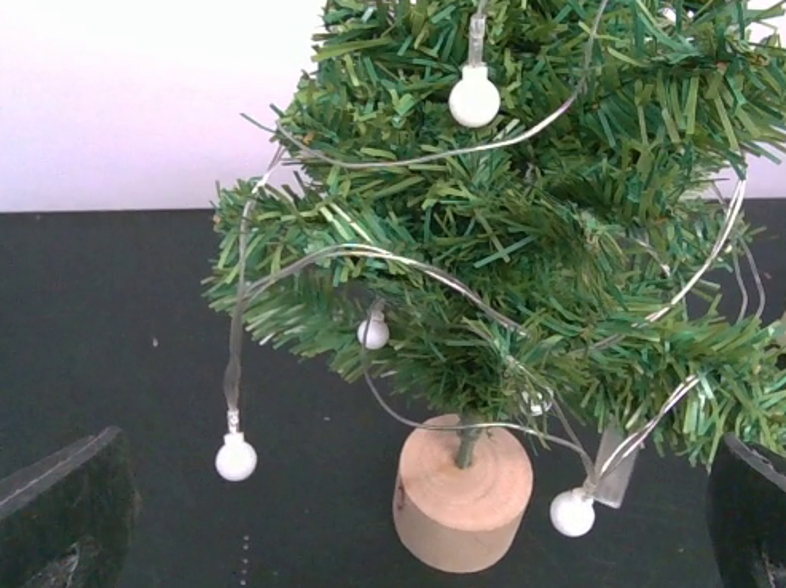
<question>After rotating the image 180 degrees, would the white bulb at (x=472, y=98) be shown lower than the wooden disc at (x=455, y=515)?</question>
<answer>yes</answer>
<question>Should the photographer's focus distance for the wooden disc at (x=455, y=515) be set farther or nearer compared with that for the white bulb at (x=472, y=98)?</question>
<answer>farther</answer>
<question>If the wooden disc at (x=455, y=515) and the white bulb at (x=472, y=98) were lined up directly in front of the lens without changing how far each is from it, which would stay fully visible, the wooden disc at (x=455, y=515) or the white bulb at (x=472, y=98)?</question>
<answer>the white bulb</answer>
